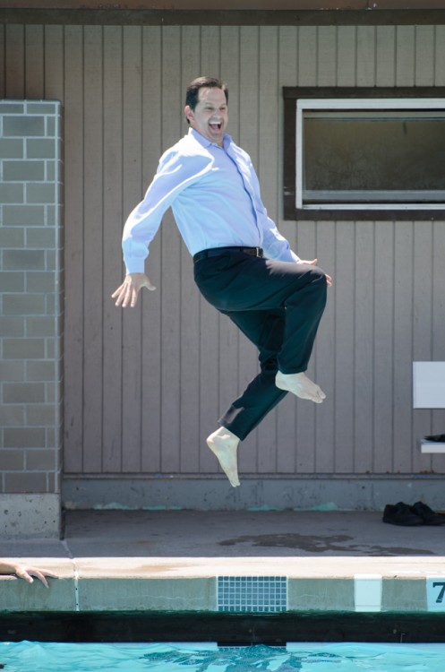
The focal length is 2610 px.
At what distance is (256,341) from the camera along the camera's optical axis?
12.6m

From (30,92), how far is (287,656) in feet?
17.3

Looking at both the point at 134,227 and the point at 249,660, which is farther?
the point at 249,660

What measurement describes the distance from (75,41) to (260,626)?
512cm

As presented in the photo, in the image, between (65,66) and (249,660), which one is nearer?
(249,660)

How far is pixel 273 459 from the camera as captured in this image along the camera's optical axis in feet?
59.8

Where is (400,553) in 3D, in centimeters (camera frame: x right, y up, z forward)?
(106, -129, 1544)

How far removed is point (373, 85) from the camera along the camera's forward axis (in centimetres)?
1772

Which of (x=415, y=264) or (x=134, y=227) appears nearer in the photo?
(x=134, y=227)

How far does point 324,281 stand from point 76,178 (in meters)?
6.52

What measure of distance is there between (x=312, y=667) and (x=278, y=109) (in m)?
5.22

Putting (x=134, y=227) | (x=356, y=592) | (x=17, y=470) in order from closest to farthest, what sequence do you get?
1. (x=134, y=227)
2. (x=356, y=592)
3. (x=17, y=470)

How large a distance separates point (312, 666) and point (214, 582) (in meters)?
0.68

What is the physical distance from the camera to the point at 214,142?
38.6 feet

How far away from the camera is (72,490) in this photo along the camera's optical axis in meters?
18.2

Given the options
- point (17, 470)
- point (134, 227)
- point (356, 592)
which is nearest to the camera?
point (134, 227)

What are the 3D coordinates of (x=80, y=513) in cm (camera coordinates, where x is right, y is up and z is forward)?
(-98, -122, 1795)

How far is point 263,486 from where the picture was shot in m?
18.2

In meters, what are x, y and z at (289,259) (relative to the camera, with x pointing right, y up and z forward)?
(0.32, 0.37, 12.60)

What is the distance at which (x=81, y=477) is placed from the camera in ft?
59.8

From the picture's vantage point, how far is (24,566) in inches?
548

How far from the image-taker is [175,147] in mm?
11734

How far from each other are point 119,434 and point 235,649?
4.26 meters
